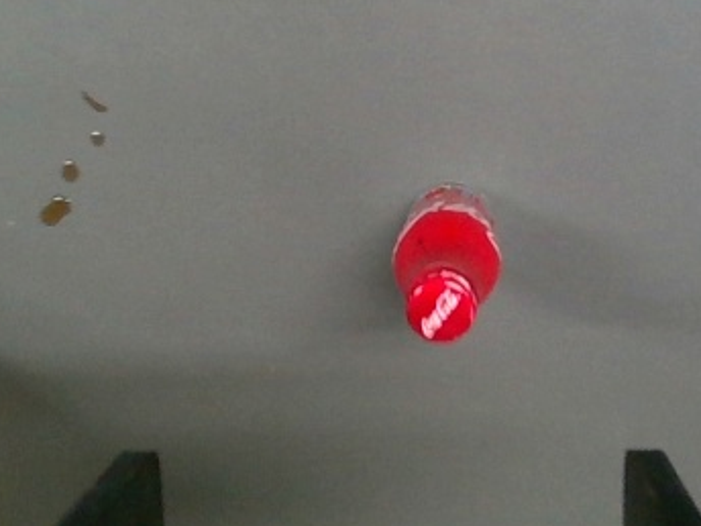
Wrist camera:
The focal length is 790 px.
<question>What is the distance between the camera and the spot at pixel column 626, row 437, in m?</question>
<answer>0.498 m</answer>
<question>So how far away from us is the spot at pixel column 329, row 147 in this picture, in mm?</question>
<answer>480 mm</answer>
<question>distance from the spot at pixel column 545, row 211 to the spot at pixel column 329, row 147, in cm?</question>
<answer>13.8 cm</answer>
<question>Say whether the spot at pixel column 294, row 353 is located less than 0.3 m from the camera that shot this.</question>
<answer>no</answer>
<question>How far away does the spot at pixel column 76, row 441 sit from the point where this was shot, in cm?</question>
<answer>54.7 cm</answer>
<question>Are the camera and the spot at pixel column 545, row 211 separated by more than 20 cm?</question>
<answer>yes</answer>
